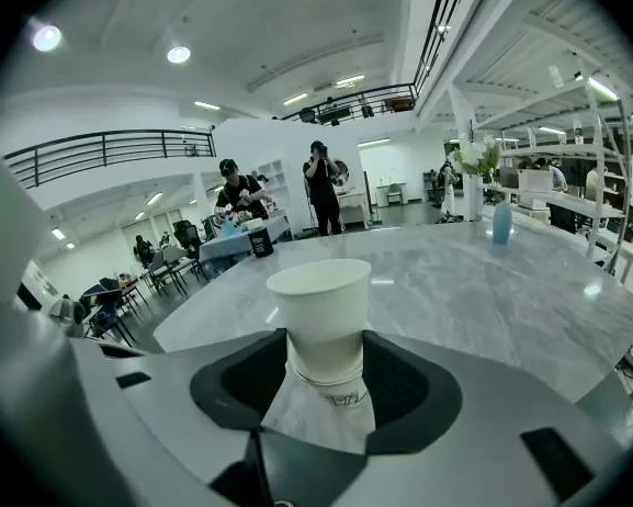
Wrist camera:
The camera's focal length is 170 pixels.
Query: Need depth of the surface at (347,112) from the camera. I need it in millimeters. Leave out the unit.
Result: 4004
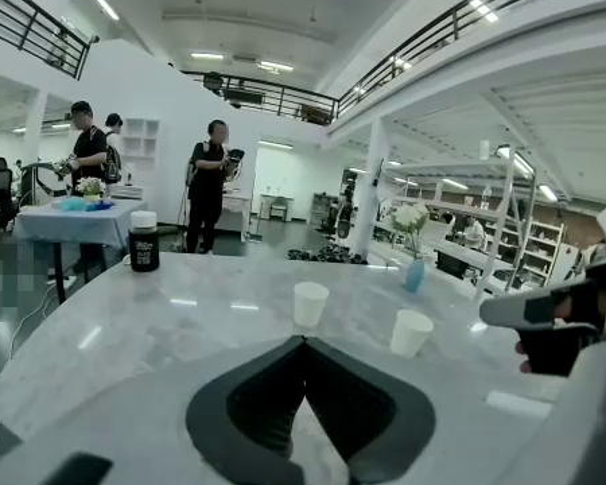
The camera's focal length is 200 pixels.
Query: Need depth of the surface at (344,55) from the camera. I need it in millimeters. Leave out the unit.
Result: 4238
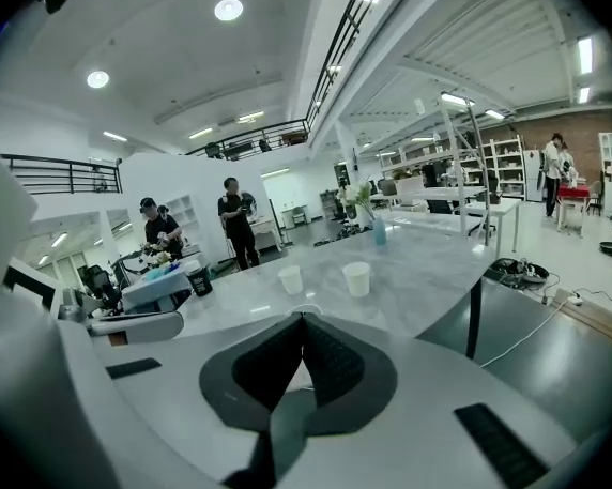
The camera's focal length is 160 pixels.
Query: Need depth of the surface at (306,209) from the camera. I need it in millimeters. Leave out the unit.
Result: 5687
